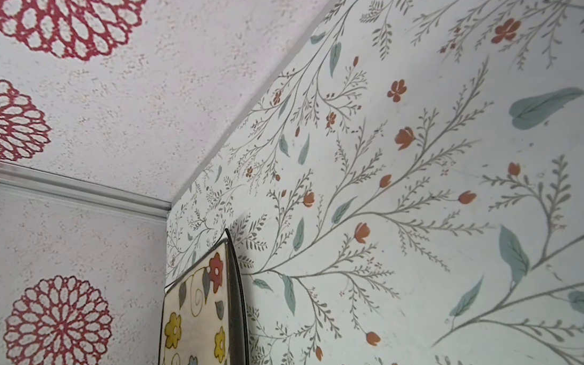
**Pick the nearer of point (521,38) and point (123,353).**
Point (521,38)

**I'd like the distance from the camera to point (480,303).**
226 mm

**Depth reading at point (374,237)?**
291 mm

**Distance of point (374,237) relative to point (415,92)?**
106 mm

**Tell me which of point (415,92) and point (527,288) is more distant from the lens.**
Point (415,92)

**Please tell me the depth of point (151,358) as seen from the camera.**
605 mm

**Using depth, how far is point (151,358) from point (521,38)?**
652 mm

